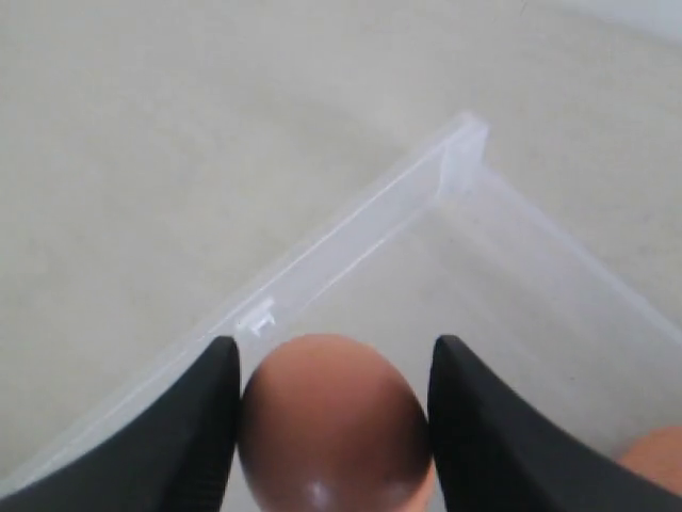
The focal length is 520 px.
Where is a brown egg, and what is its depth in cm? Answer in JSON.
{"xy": [335, 429], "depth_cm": 9.7}
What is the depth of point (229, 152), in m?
0.43
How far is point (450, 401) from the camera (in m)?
0.10
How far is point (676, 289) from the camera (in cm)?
33.2
